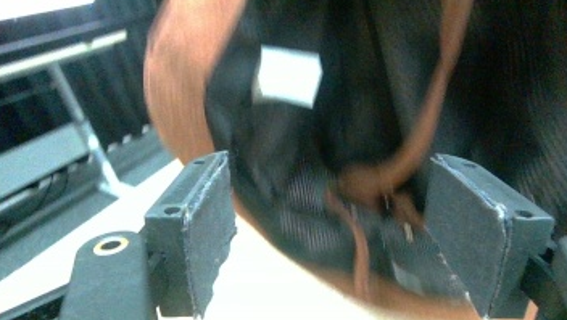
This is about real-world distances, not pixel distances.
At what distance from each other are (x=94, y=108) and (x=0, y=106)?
0.537 m

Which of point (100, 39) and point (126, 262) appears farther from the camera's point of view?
point (100, 39)

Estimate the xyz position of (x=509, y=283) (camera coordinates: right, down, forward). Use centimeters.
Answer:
(4.8, 2.7, 7.2)

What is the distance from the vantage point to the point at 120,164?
81.73 inches

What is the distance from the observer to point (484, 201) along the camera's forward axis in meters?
0.075

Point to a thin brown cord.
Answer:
(406,160)

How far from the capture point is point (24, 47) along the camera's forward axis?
1097 millimetres

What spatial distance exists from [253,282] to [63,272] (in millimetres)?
246

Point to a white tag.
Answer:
(289, 74)

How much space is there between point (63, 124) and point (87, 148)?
257mm

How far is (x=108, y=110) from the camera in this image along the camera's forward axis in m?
2.200

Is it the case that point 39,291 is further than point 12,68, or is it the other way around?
point 12,68

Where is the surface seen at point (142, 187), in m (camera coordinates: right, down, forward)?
(-0.227, 0.045, 0.574)

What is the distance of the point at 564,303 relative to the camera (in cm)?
5.8

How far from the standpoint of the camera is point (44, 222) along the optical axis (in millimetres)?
1703

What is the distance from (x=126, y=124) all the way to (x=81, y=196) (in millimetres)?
636

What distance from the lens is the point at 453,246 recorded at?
9.0cm

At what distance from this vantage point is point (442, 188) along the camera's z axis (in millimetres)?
95

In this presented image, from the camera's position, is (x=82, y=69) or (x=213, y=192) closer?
(x=213, y=192)
